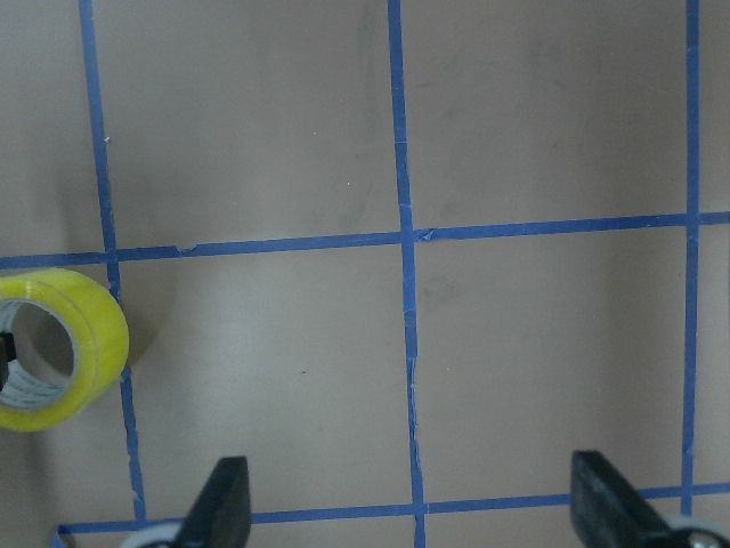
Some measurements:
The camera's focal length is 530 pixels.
**The tape at column 34, row 404 sits on which side of the fingers, left or right?
1. right 2. left**
2. left

